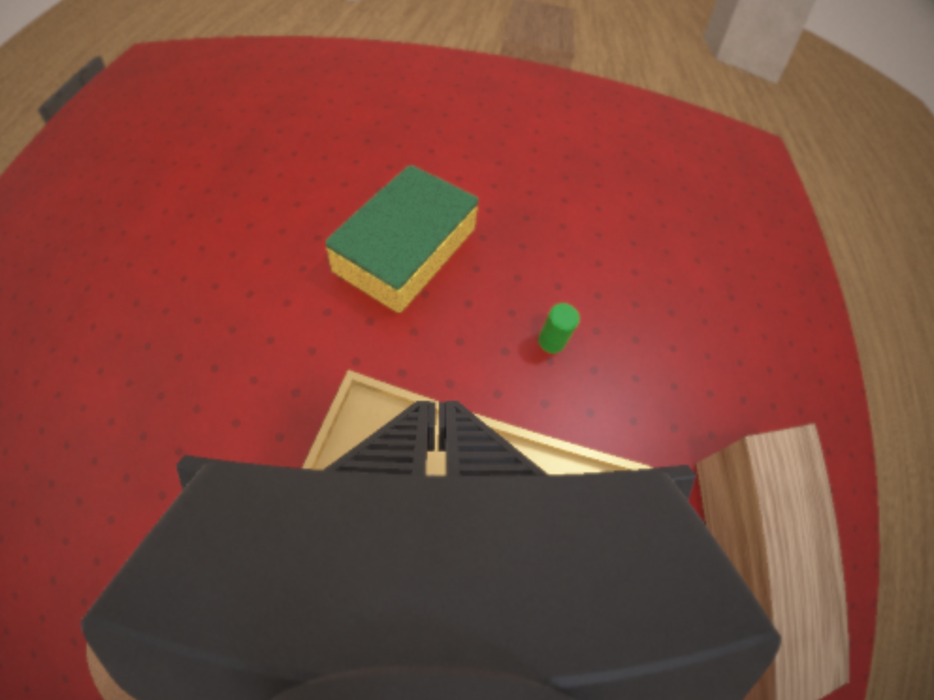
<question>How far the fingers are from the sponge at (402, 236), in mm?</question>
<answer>173 millimetres</answer>
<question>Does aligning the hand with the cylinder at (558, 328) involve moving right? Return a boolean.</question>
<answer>true</answer>
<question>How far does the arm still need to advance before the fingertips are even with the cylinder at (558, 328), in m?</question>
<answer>0.124 metres</answer>
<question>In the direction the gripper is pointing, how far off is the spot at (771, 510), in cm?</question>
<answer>2.1 centimetres</answer>
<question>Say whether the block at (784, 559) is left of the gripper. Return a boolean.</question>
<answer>false</answer>
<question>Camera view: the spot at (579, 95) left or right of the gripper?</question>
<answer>right</answer>
